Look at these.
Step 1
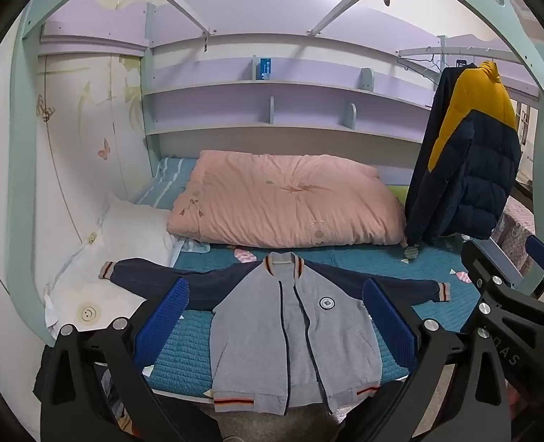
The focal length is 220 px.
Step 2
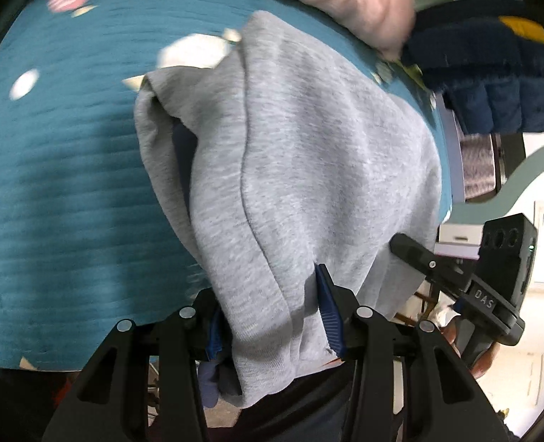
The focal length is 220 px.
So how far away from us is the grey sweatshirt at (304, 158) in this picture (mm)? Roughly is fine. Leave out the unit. 95
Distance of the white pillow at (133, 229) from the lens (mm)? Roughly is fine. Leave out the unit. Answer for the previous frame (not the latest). 550
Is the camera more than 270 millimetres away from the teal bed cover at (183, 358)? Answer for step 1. yes
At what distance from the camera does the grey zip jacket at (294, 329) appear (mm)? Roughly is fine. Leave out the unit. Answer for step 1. 437
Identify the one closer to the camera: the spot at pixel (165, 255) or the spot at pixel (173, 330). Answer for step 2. spot at pixel (173, 330)
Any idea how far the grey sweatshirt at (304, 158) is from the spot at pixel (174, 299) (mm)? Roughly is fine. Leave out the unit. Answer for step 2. 230
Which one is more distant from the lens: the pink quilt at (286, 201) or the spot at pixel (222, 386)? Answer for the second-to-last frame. pink quilt at (286, 201)
